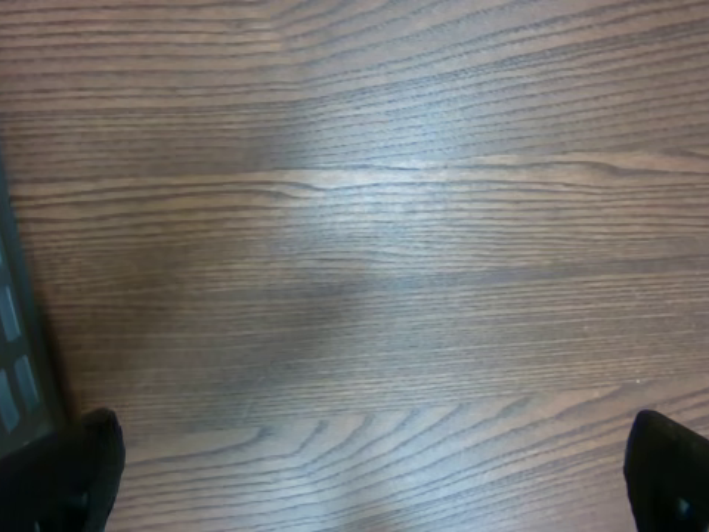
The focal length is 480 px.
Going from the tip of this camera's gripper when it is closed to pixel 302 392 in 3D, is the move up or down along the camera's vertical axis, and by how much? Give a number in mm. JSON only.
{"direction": "down", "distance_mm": 47}

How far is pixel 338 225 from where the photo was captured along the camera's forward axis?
0.980 feet

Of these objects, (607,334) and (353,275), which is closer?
(353,275)

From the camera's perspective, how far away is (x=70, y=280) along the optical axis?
0.940 feet

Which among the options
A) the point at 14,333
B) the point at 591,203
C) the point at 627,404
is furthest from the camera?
the point at 627,404

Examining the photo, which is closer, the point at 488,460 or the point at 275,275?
the point at 275,275

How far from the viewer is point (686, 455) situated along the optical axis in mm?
72

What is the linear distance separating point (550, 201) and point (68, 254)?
0.983 feet

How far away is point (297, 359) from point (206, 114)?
15.9cm

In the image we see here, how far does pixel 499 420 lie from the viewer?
327 mm

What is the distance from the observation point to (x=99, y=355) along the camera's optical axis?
29.4 cm

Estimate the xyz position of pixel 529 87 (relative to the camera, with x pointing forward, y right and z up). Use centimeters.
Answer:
(30.0, 11.1, 11.3)

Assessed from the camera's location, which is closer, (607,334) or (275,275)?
(275,275)

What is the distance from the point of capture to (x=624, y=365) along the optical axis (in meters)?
0.331

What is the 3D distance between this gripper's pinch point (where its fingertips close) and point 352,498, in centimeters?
25.9

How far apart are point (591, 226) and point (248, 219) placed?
0.224 meters

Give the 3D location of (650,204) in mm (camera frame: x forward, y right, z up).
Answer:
(319, 201, 42)

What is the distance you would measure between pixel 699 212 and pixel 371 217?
229mm

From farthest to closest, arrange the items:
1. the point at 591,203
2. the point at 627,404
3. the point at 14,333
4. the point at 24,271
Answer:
the point at 627,404
the point at 591,203
the point at 24,271
the point at 14,333

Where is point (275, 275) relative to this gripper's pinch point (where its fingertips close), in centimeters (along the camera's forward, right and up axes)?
(20.3, -5.0, 2.8)

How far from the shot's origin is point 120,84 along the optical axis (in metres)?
0.276

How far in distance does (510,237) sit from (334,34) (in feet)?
0.546

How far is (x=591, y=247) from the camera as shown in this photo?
0.318 meters

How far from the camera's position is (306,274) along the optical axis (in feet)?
0.986

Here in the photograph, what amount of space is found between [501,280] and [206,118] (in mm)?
210

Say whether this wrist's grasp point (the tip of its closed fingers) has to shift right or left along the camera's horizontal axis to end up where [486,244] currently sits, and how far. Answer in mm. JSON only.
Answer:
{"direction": "right", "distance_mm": 84}

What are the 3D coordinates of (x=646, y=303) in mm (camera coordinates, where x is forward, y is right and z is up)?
(327, 204, -26)
